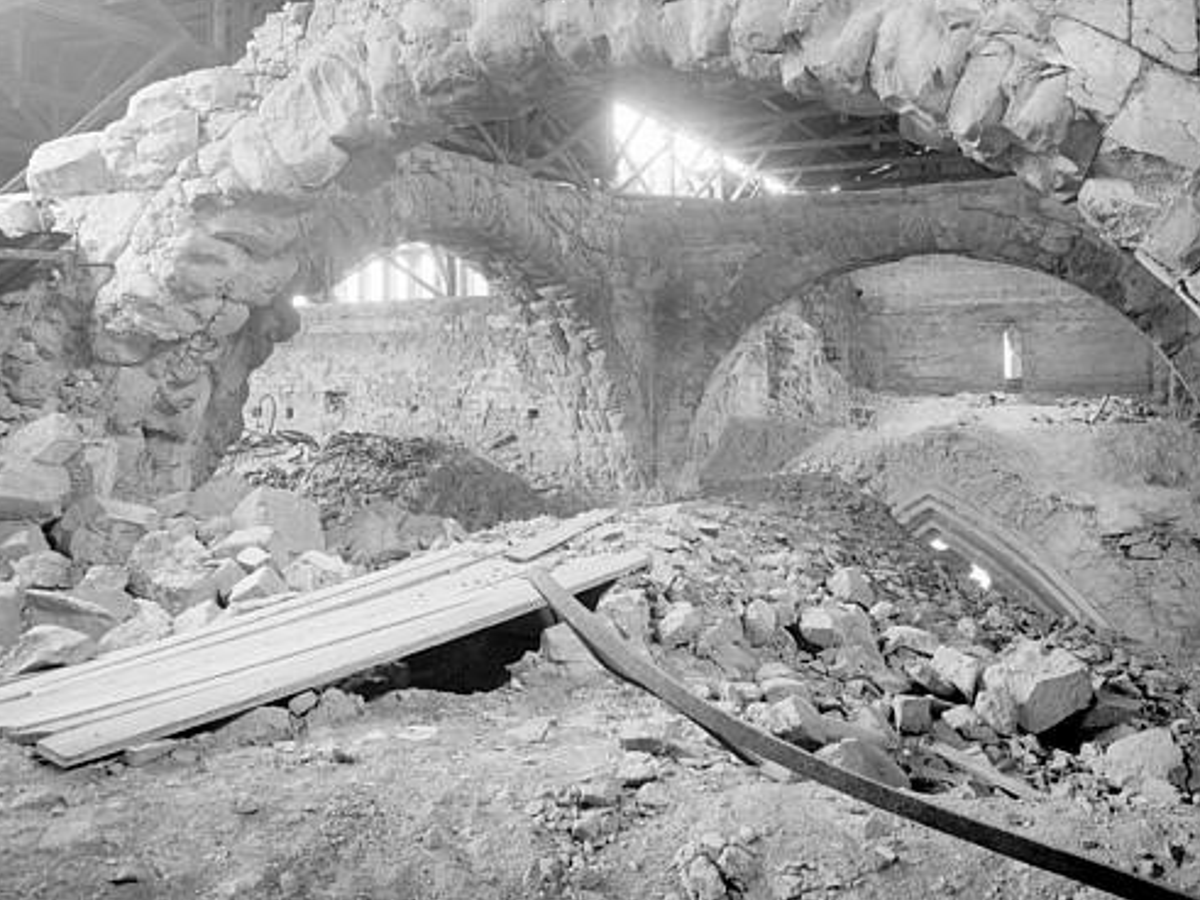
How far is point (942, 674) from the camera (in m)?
3.367
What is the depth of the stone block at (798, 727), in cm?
255.3
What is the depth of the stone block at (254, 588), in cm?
359.8
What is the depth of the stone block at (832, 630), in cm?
368.4
